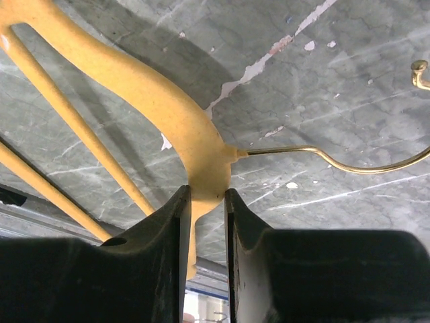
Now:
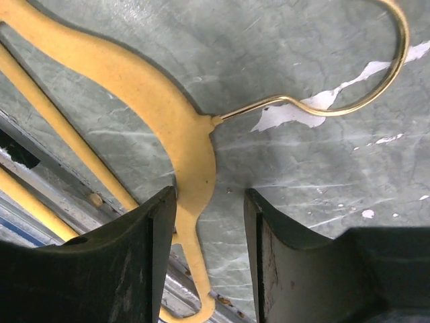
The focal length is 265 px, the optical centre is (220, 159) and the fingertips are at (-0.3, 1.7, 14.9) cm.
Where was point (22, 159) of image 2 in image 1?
[12, 201]
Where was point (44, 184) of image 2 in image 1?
[34, 214]
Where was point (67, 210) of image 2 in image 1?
[61, 227]
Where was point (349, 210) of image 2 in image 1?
[275, 186]
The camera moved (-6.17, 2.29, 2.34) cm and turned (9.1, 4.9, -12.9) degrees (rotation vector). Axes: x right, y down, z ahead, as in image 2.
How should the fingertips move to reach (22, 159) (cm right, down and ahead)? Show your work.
In image 1: (12, 201)
Lens distortion: small
Corrected for the turn = (12, 201) rotated by (-9.1, -4.9, 12.9) degrees = (-43, 194)
Parallax in x = -43 - 22 = -65 px
Pixels from centre = -43 - 220 = -263 px
Depth = (focal length × move right - pixels from centre × move ahead) / parallax = (265 × (-6.17) - (-263) × 2.34) / (-65) = (-1635.05 - (-615.42)) / (-65) = -1019.63 / (-65) = 15.7 cm
Right of the camera ≈ -11.9 cm
Down from the camera ≈ 0.0 cm
Offset = (right, down, depth) - fingertips = (-11.9, 0.0, 15.7) - (-0.3, 1.7, 14.9) = (-11.6, -1.7, 0.8) cm
Between the fingers? no
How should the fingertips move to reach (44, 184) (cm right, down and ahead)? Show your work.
In image 1: (34, 214)
Lens distortion: small
Corrected for the turn = (34, 214) rotated by (-9.1, -4.9, 12.9) degrees = (-23, 214)
Parallax in x = -23 - 44 = -67 px
Pixels from centre = -23 - 220 = -243 px
Depth = (focal length × move right - pixels from centre × move ahead) / parallax = (265 × (-6.17) - (-243) × 2.34) / (-67) = (-1635.05 - (-568.62)) / (-67) = -1066.43 / (-67) = 15.9 cm
Right of the camera ≈ -10.7 cm
Down from the camera ≈ 1.5 cm
Offset = (right, down, depth) - fingertips = (-10.7, 1.5, 15.9) - (-0.3, 1.7, 14.9) = (-10.4, -0.2, 1.0) cm
Between the fingers? no
